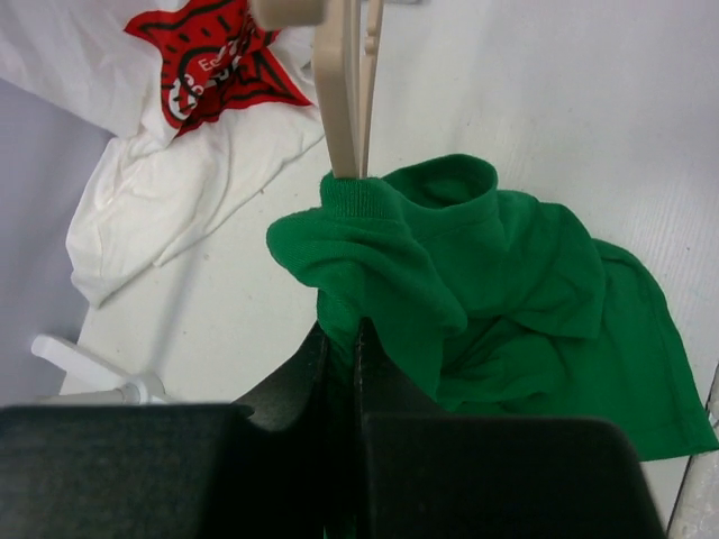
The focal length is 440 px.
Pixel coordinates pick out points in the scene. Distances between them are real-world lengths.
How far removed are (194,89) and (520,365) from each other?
43.9 cm

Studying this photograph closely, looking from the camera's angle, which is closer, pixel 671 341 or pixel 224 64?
pixel 671 341

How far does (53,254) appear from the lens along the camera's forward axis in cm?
58.4

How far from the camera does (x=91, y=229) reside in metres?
0.574

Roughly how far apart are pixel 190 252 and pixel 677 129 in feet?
1.805

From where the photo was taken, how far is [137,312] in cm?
57.6

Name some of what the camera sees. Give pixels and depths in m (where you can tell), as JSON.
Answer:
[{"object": "t-shirt", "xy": [494, 281], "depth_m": 0.364}, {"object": "pale wooden hanger", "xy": [343, 90]}]

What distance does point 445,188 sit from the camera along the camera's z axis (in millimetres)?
325

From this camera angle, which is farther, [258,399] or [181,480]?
[258,399]

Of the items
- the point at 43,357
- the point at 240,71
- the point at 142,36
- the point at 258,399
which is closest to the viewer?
the point at 258,399

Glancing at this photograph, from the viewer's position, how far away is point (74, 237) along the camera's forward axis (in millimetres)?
571

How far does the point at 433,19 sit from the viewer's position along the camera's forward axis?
0.495 metres

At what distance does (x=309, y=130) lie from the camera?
51.5 cm

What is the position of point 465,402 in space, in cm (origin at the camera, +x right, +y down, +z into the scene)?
(8.9, 11.6, 39.1)

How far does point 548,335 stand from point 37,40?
56.9 cm

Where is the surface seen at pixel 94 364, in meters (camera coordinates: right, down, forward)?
(-0.354, 0.119, 0.564)

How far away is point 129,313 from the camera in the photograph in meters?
0.579

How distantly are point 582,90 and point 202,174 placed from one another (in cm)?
44.2
